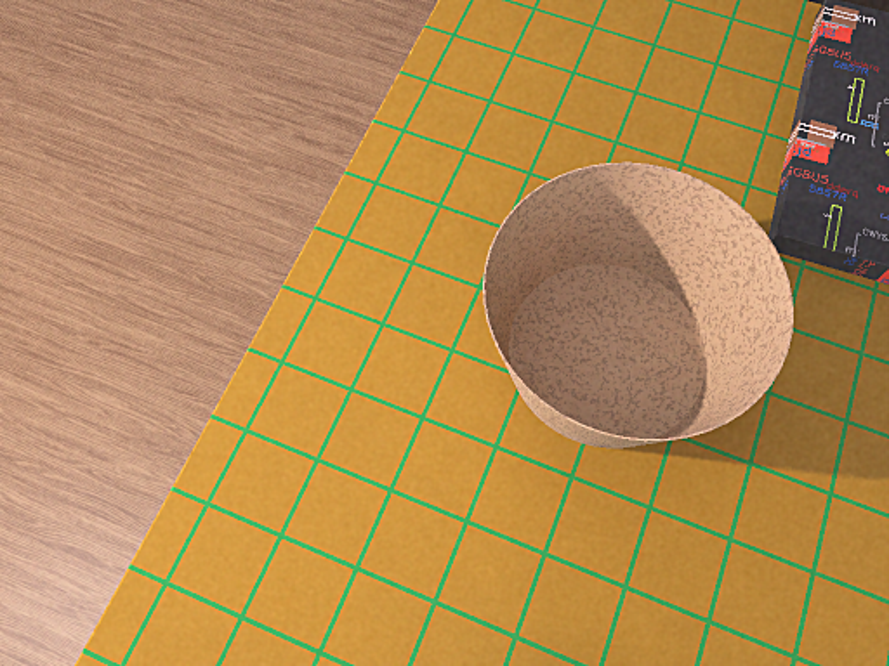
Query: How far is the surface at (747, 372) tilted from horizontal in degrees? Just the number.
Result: 77
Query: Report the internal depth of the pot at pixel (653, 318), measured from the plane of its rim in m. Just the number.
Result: 0.089
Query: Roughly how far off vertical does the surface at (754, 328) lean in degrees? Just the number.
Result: 13
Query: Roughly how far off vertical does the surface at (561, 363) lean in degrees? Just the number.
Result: 90
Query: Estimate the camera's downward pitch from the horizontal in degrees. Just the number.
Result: 67
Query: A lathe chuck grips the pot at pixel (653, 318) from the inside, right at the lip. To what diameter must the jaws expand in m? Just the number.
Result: 0.168
